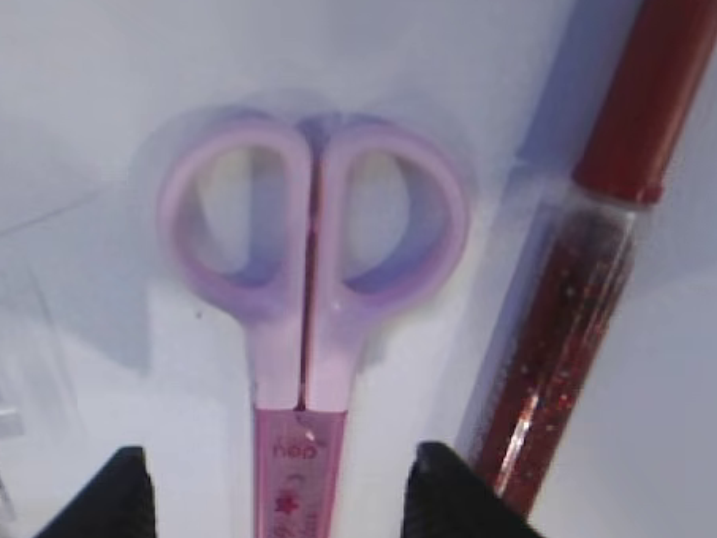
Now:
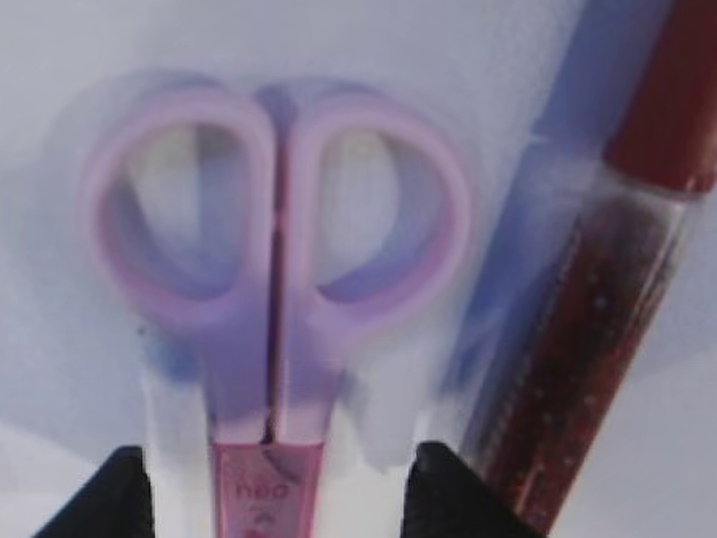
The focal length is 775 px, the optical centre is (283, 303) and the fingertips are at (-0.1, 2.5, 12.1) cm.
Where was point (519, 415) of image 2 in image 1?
[509, 389]
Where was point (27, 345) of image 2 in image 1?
[108, 324]
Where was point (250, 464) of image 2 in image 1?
[285, 427]
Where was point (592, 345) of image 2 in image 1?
[565, 328]
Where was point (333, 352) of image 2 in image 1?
[355, 334]
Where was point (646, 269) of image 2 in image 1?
[607, 266]
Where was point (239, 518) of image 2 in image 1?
[274, 475]
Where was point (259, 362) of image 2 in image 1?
[294, 341]
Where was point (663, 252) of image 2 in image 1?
[621, 252]
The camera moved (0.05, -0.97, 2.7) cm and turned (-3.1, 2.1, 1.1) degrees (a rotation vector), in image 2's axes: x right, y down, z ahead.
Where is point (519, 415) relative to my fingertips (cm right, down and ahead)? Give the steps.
Match in image 1: (509, 389)
Lens distortion: small
Without the rotation = (509, 389) rotated by (3.1, -2.1, -1.1) degrees = (479, 342)
Disparity in y = 342 − 415 = -73 px
Pixels from centre = 342 − 303 = 39 px
Depth = (focal length × move down − pixels from centre × move ahead) / disparity = (775 × (-0.97) − 39 × 2.7) / (-73) = (-751.75 − 105.3) / (-73) = -857.05 / (-73) = 11.7 cm
Right of the camera = (x − centre x) × depth / focal length = (519 − 283) × 11.7 / 775 = 3.6 cm
Down from the camera = (y − centre y) × depth / focal length = (415 − 303) × 11.7 / 775 = 1.7 cm
From the fingertips = (right, down, depth) − fingertips = (3.6, 1.7, 11.7) − (-0.1, 2.5, 12.1) = (3.7, -0.8, -0.4) cm
Between the fingers? maybe
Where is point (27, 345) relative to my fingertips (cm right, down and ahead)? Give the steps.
Match in image 1: (108, 324)
Lens distortion: small
Without the rotation = (108, 324) rotated by (3.1, -2.1, -1.1) degrees = (78, 286)
Disparity in y = 286 − 345 = -59 px
Pixels from centre = 286 − 303 = -17 px
Depth = (focal length × move down − pixels from centre × move ahead) / disparity = (775 × (-0.97) − (-17) × 2.7) / (-59) = (-751.75 − (-45.9)) / (-59) = -705.85 / (-59) = 12.0 cm
Right of the camera = (x − centre x) × depth / focal length = (27 − 283) × 12.0 / 775 = -4.0 cm
Down from the camera = (y − centre y) × depth / focal length = (345 − 303) × 12.0 / 775 = 0.7 cm
From the fingertips = (right, down, depth) − fingertips = (-4.0, 0.7, 12.0) − (-0.1, 2.5, 12.1) = (-3.9, -1.8, -0.1) cm
Between the fingers? maybe
